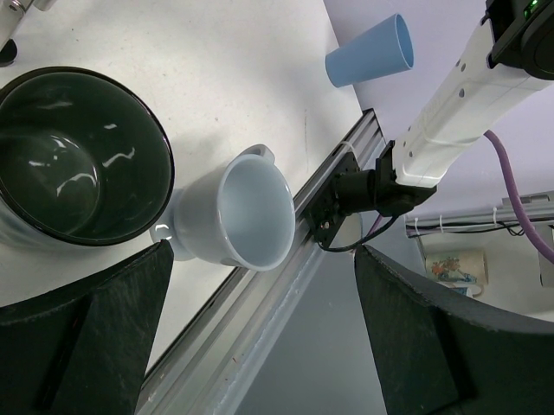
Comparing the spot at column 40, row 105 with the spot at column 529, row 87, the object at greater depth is the spot at column 529, row 87.
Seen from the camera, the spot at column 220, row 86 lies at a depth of 370 mm.
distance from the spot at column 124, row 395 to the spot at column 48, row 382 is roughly 40 mm
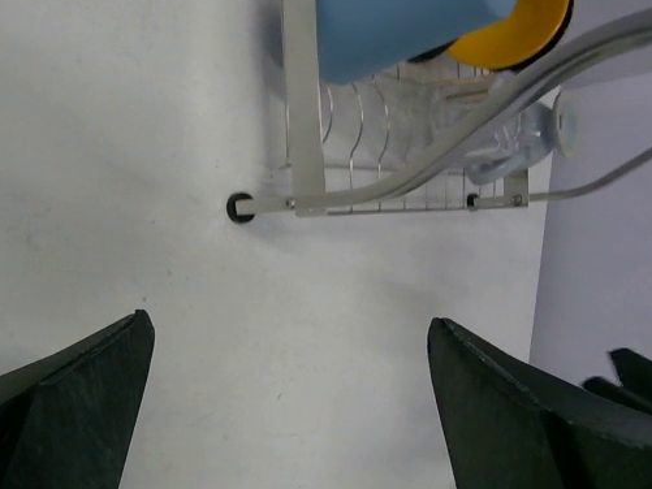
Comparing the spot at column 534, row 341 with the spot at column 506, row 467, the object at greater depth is the spot at column 534, row 341.
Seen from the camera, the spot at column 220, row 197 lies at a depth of 370 mm.
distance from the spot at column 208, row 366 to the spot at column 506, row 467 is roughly 301 mm
